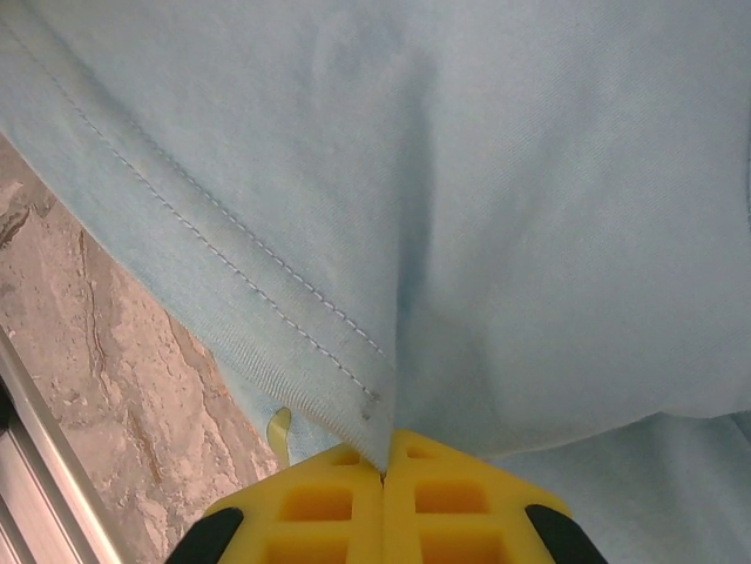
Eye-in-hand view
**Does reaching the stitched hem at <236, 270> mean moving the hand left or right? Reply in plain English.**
The lateral correction needed for the stitched hem at <236, 270> is to the left.

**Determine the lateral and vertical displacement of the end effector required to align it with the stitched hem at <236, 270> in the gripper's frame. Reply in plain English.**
Aligning the claw with the stitched hem at <236, 270> in the tool frame takes 0.028 m to the left and 0.037 m up.

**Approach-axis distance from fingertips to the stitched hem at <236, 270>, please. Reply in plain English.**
Depth-wise, along the approach, the stitched hem at <236, 270> lies in front of the fingers by 0.011 m.

